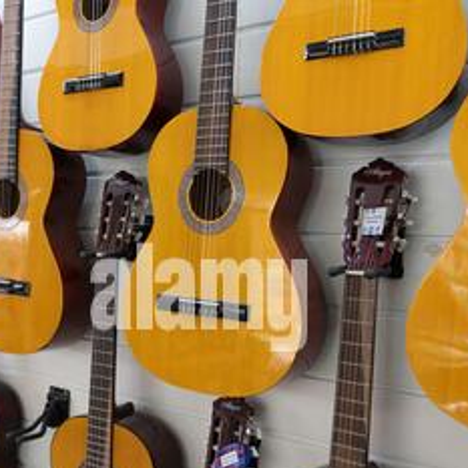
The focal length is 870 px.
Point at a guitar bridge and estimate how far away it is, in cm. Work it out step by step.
Location: (356, 45)
Edge pixels: (306, 53), (404, 37)
Span in pixels = sqrt((404 - 306)^2 + (53 - 37)^2) = 99 px
Actual span ≈ 14.0 cm
Depth = focal length * actual span / span in pixels = 870 * 14.0 / 99 = 123.0 cm
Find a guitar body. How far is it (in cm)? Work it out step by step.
Location: (229, 244)
Edge pixels: (219, 394), (236, 107)
Span in pixels = sqrt((236 - 219)^2 + (394 - 107)^2) = 288 px
Actual span ≈ 44.3 cm
Depth = focal length * actual span / span in pixels = 870 * 44.3 / 288 = 133.8 cm
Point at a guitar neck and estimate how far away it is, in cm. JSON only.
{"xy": [352, 418], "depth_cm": 129.8}
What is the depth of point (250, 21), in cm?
150.5
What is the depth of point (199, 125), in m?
1.385
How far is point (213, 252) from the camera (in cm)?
135.6
